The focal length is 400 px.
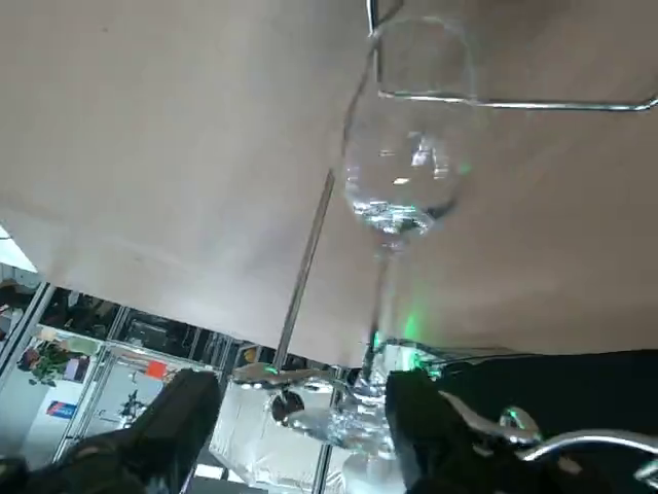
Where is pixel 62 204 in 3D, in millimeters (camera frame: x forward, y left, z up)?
(685, 469, 81)

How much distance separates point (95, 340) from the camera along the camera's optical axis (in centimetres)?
395.3

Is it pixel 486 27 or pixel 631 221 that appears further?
pixel 631 221

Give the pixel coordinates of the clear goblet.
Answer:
(403,180)

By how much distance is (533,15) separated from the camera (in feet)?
0.80

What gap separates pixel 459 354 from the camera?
1.05 meters

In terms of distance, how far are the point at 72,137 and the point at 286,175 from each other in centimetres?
27.0

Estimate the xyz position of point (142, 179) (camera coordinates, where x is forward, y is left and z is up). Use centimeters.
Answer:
(54.2, 26.0, 9.8)

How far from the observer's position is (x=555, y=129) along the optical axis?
31.7 cm

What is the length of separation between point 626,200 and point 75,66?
53.5 cm

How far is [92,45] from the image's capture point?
340mm

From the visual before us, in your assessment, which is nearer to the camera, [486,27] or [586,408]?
[486,27]

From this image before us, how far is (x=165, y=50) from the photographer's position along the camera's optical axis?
32.9 cm

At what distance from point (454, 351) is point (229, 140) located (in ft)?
2.88

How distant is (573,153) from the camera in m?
0.34

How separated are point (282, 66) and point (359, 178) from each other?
15.4 cm

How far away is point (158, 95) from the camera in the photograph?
1.246 ft
